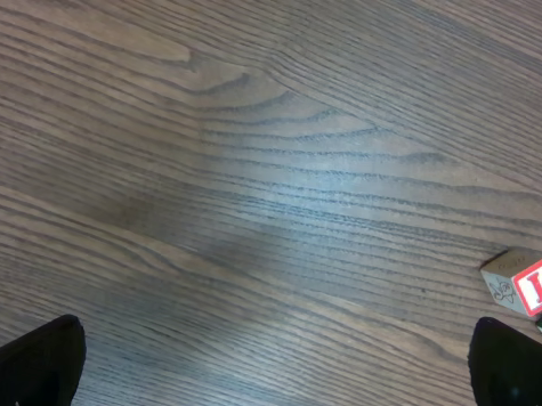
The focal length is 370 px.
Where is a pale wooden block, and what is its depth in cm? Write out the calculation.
Position in the image: (519, 274)
Endpoints: (508, 251), (538, 311)
Size in pixels = √((538 - 508)² + (311 - 251)²) = 67 px
Real size ≈ 4.3 cm
Distance from the camera = focal length · real size / size in pixels = 370 · 4.3 / 67 = 23.7 cm
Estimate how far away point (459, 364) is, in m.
0.266
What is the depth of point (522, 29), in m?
0.265
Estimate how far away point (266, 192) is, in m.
0.245
